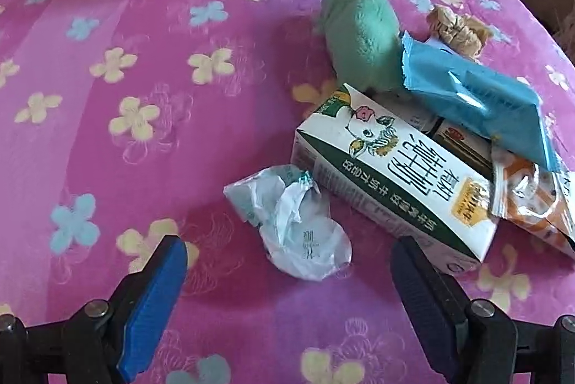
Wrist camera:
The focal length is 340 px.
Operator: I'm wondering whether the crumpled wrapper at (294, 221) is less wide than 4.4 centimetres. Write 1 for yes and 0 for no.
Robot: 0
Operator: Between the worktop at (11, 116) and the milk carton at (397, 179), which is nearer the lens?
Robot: The milk carton, by the look of it.
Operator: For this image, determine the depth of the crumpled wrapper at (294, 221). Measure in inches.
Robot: Maybe 6.0 inches.
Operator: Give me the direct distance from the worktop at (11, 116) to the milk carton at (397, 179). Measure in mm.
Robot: That's roughly 284 millimetres.
